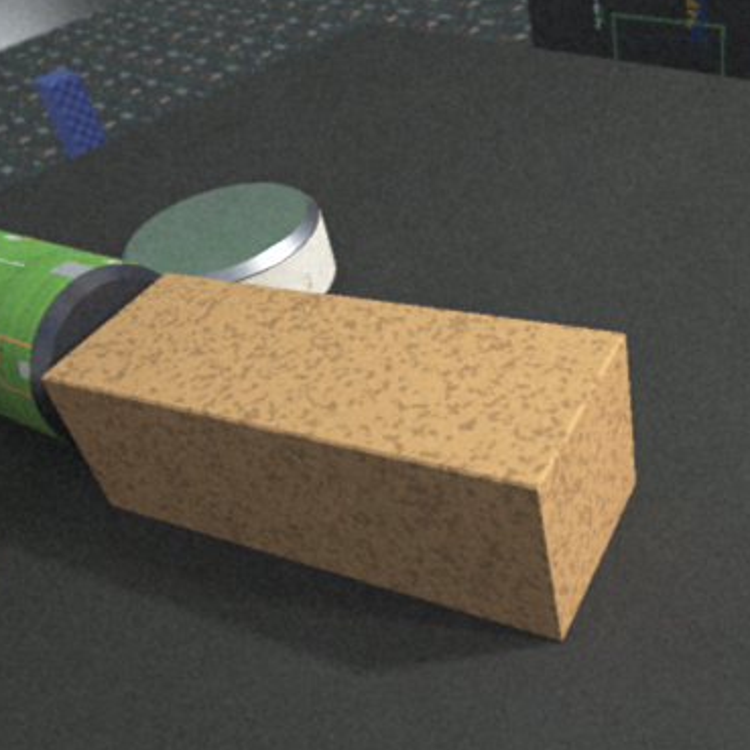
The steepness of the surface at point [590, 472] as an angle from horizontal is 90°.
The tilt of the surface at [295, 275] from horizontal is 90°.
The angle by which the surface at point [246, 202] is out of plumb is 90°.
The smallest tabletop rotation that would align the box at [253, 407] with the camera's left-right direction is 30°.
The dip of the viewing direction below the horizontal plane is 35°.
